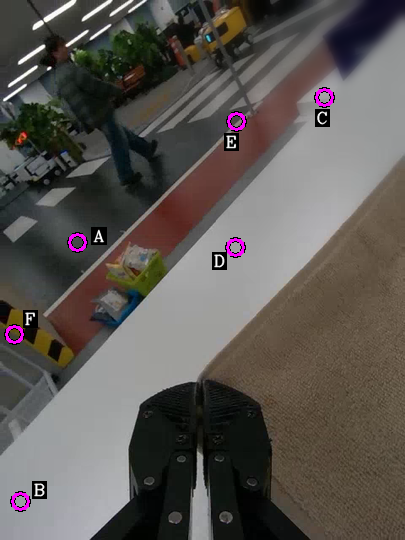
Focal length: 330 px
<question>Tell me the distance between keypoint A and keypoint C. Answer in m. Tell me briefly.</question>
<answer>roughly 2.79 metres</answer>
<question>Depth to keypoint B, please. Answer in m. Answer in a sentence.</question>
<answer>The camera is 0.32 metres from keypoint B.</answer>
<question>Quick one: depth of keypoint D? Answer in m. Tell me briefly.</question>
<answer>Depth: 0.42 metres.</answer>
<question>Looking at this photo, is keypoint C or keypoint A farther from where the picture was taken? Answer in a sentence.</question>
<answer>Keypoint A is the more distant one.</answer>
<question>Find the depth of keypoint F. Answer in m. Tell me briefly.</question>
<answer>Roughly 1.79 metres from the viewpoint.</answer>
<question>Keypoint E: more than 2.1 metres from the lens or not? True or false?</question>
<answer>True.</answer>
